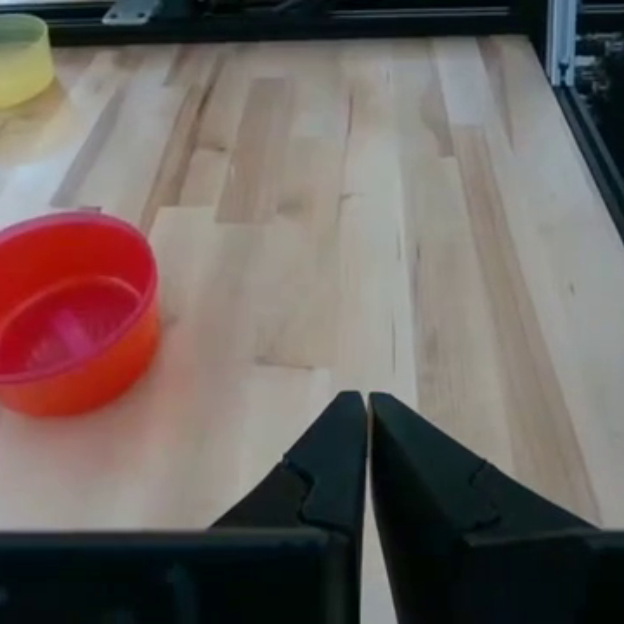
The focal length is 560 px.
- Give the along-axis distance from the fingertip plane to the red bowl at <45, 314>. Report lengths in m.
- approximately 0.246 m
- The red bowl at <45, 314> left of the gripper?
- yes
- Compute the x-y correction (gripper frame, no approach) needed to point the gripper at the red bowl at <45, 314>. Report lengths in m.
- 0.185 m left / 0.067 m down
